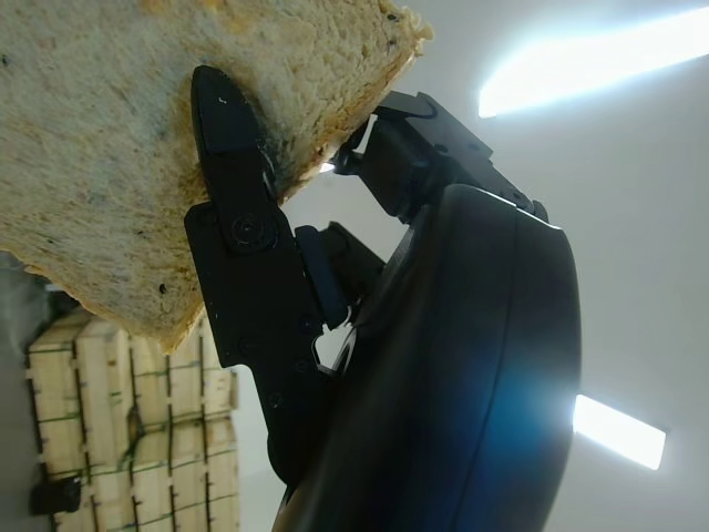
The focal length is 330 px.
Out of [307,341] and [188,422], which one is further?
[188,422]

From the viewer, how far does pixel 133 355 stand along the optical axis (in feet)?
8.782

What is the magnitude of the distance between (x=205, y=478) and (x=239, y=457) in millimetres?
298

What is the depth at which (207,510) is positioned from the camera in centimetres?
276.2

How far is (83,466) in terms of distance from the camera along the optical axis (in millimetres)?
2413

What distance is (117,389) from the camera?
2.509 m

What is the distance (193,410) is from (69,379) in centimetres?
96.7

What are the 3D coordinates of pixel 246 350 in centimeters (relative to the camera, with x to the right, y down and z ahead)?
(-2.1, 2.0, 7.2)

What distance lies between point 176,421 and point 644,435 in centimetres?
311.7

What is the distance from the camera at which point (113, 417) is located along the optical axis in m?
2.455

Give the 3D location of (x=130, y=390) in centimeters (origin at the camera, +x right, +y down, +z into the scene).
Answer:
(-171.5, 105.0, 266.7)

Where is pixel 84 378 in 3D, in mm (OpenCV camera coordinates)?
(-1852, 847, 2362)

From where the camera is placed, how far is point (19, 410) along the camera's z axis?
6.864 feet

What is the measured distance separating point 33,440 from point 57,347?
0.662m

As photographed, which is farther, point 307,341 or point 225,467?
point 225,467

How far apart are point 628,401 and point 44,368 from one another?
3328 mm

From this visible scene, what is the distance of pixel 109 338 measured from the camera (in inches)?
95.75

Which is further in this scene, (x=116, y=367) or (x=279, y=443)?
(x=116, y=367)

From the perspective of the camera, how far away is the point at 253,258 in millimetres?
76

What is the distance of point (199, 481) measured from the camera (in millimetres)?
2717

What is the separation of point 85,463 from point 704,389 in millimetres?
3575
